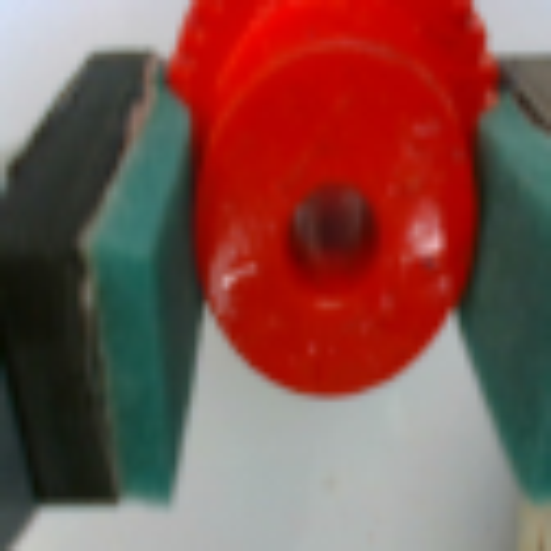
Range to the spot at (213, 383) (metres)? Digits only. 0.342
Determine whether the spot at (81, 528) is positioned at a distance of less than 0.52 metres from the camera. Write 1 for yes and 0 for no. 1
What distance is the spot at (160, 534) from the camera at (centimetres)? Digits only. 38.4
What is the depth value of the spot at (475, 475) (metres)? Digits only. 0.386
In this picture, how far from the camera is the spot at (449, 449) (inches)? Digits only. 14.7
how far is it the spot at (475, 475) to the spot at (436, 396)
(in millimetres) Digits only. 96
